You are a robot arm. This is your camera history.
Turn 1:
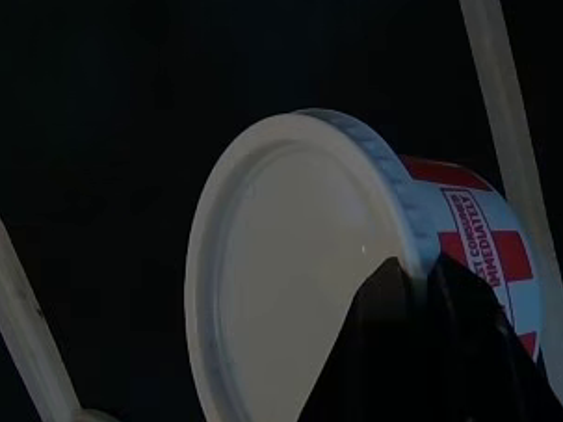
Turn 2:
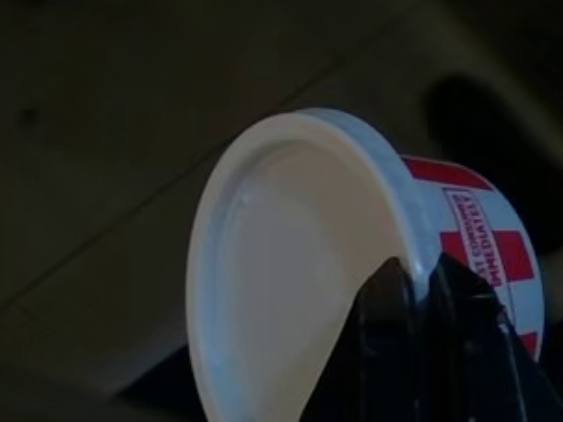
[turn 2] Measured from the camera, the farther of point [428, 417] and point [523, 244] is point [523, 244].
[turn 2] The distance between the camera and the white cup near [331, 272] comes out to 0.14 m.
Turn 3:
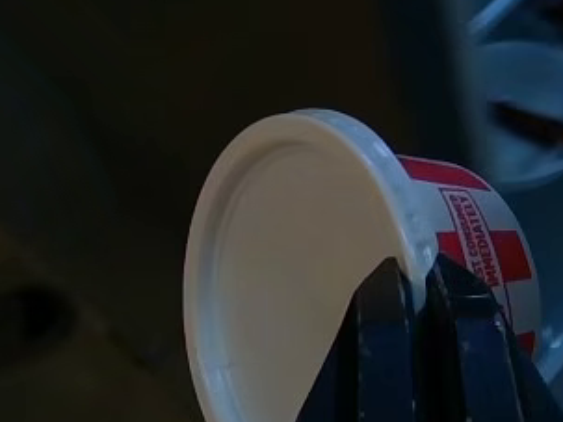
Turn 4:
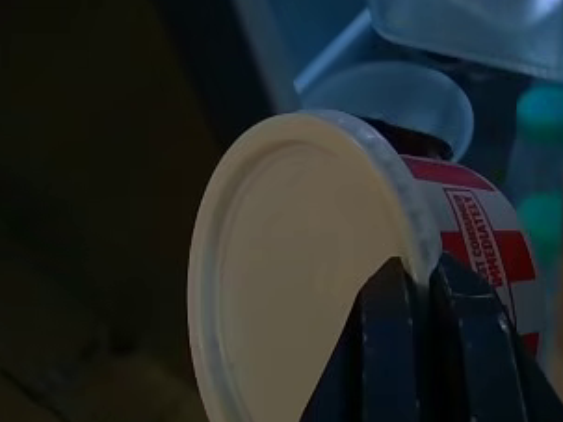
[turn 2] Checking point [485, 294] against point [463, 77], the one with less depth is point [485, 294].
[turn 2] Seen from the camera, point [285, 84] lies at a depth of 0.80 m.
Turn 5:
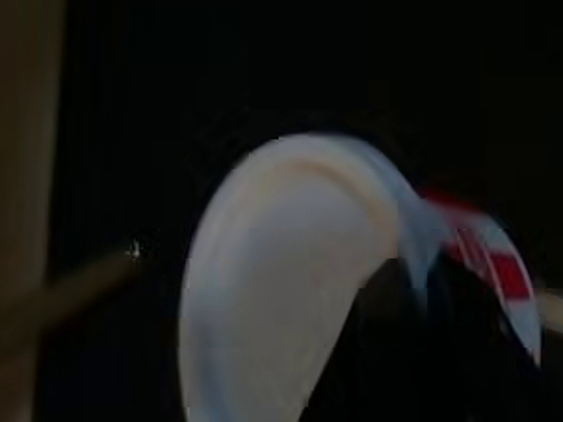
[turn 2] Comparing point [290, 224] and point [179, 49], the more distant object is point [179, 49].
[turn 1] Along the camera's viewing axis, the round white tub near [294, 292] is 0.15 m out.
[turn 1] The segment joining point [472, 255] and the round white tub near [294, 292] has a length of 0.04 m.
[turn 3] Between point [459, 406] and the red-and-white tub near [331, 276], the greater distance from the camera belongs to the red-and-white tub near [331, 276].
